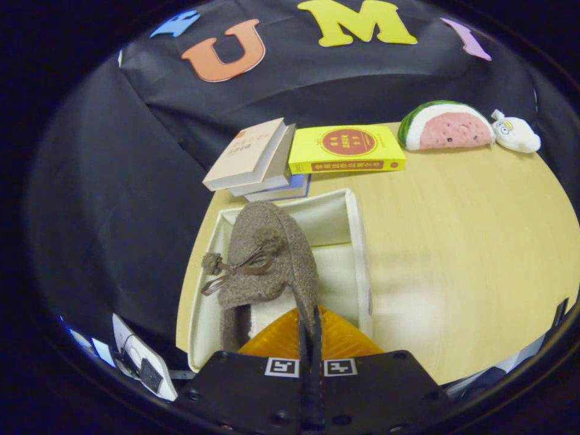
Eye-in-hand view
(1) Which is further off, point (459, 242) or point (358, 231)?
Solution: Point (459, 242).
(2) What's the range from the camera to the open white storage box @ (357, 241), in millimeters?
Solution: 170 mm.
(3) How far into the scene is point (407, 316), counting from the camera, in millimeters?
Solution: 221 mm.
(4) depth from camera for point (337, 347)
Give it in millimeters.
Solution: 77 mm.
